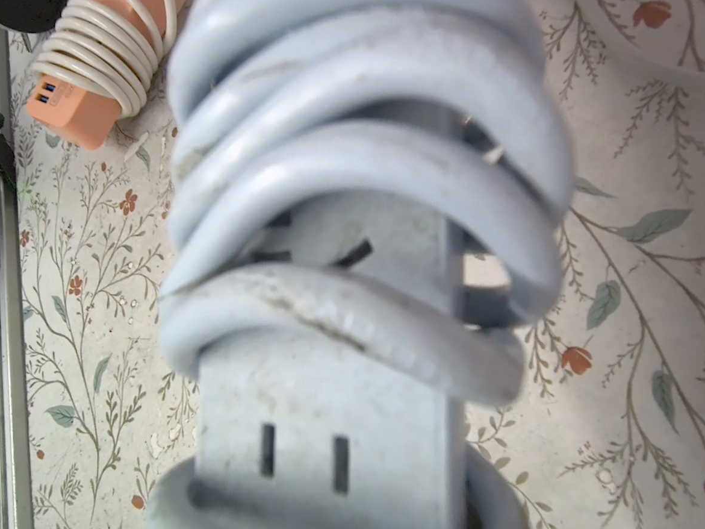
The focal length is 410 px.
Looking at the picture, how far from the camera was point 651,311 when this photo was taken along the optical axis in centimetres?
18.5

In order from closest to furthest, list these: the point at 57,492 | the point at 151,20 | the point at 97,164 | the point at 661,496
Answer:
the point at 661,496 < the point at 57,492 < the point at 151,20 < the point at 97,164

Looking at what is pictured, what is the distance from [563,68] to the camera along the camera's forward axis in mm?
224

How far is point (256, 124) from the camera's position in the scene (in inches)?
2.30

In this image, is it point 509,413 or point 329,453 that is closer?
point 329,453

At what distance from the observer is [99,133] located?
30.5cm

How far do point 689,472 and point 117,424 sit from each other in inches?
12.53

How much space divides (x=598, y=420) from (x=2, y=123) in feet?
1.872

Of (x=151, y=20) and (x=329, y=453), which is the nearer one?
(x=329, y=453)

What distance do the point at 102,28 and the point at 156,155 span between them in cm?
8.9

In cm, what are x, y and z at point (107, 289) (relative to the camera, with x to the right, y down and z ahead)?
(-19.2, 1.8, 30.4)

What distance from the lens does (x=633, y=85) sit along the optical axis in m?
0.210

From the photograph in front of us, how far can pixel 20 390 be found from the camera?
31.5 centimetres

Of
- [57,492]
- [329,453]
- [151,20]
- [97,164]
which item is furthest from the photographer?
[97,164]

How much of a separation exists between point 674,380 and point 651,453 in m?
0.030

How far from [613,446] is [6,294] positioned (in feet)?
1.510

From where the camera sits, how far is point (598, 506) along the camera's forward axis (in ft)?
0.574

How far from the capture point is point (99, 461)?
0.270 m

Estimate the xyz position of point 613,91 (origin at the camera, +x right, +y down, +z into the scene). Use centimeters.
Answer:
(13.0, -8.1, 21.3)

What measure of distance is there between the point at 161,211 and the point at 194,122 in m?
0.269

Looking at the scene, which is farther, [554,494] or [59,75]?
[59,75]

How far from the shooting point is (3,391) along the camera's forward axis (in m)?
0.321

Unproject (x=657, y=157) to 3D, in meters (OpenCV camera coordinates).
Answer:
(0.142, -0.046, 0.199)
